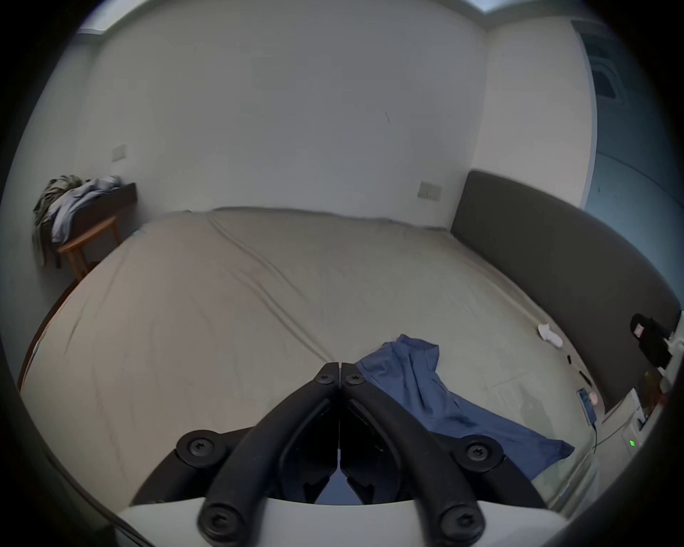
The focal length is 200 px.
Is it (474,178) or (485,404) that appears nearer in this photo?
(485,404)

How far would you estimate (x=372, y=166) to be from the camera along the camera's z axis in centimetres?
106.2

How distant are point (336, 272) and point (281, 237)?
1.076 ft

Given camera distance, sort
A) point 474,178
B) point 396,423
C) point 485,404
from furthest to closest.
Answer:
point 474,178 > point 485,404 > point 396,423

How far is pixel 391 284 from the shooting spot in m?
0.649

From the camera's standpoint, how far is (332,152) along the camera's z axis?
989 millimetres

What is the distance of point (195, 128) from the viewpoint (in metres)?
0.740

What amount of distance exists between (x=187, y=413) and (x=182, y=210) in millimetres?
1250

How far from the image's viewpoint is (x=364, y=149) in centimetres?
100.2

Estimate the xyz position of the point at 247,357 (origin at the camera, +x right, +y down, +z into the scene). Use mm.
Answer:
(-187, 163, 353)

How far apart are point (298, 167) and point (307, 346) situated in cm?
97.5

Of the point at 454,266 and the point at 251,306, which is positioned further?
the point at 454,266

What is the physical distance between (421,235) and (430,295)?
0.625 meters

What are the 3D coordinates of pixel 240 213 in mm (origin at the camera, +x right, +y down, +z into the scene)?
(-572, -342, 1013)

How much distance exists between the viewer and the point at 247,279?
554 millimetres

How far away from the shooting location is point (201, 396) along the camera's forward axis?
0.850ft

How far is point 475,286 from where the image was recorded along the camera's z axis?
2.378 ft

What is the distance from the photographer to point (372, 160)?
1.040m

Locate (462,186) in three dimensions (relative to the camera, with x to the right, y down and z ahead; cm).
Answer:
(84.7, -62.4, 118.2)

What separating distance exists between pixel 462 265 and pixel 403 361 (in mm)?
709

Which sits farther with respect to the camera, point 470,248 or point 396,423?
point 470,248

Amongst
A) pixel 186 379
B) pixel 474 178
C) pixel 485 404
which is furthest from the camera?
pixel 474 178

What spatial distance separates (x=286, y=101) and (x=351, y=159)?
0.497m
